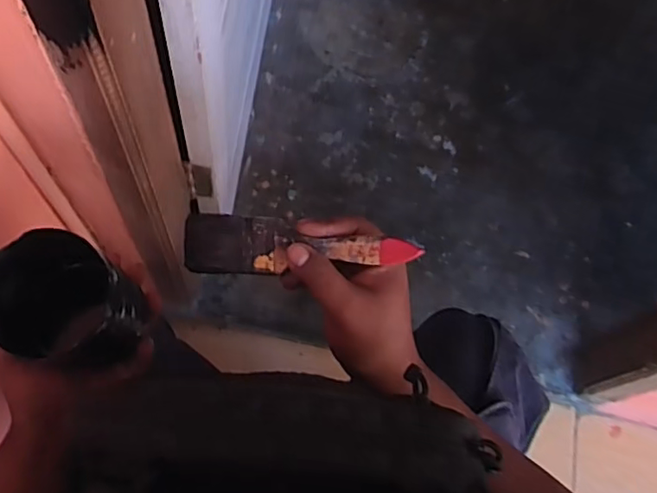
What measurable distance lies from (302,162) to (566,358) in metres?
0.621

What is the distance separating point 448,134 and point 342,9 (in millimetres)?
391

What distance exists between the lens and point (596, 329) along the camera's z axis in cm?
111.2

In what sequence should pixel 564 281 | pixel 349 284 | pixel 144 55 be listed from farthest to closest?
1. pixel 564 281
2. pixel 144 55
3. pixel 349 284

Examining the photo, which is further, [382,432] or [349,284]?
[349,284]

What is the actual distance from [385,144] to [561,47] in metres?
0.508

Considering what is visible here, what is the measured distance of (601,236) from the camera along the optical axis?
1.204 meters

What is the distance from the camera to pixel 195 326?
3.526 feet

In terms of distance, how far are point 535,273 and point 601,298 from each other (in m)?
0.123

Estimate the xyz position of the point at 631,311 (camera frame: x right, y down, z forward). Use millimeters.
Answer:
(558, 120, 1135)

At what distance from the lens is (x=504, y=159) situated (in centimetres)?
128.7

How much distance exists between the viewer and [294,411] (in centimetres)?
34.3

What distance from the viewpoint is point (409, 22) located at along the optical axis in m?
1.383

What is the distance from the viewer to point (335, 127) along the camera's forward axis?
4.178ft

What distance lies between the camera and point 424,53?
136.6 cm

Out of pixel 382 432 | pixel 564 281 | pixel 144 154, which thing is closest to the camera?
pixel 382 432

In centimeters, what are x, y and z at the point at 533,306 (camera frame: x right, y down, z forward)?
(37.9, 11.1, 113.0)

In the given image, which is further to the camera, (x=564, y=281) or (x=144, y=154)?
(x=564, y=281)

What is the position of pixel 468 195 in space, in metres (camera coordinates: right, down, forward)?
(0.285, -0.105, 1.233)

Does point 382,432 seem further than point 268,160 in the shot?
No

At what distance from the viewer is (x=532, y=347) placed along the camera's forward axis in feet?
3.611

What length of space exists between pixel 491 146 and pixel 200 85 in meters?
0.806

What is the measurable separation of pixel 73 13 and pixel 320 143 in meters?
0.837
